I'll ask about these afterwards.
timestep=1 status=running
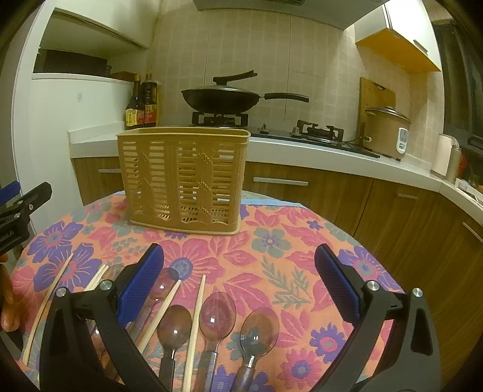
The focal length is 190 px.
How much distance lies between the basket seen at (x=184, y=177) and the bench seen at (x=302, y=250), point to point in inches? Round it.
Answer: 8
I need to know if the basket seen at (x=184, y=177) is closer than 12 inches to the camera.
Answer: Yes
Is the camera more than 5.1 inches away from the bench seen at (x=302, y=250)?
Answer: Yes
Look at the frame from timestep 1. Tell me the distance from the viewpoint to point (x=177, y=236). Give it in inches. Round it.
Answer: 10
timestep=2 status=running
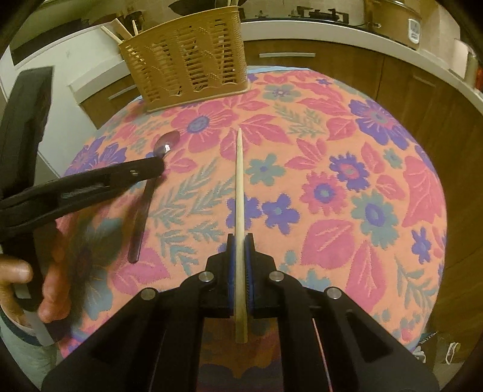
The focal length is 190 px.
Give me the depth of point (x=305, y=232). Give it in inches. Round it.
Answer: 5
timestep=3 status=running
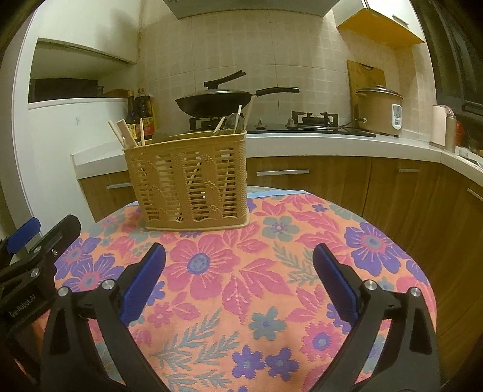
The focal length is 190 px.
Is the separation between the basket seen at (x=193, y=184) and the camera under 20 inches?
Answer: Yes
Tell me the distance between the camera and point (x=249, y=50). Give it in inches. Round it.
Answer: 31
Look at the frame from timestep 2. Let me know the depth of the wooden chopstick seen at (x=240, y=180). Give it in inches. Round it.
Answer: 6
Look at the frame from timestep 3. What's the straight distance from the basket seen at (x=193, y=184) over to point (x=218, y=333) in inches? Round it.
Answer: 8
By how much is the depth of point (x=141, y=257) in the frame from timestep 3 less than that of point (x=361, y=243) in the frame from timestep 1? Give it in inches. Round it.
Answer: 13
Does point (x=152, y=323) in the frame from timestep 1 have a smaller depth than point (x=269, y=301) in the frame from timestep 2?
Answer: No
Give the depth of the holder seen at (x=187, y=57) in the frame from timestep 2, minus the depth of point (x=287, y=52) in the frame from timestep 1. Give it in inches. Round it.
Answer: -22
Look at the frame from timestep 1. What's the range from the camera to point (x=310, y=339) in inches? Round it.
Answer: 5
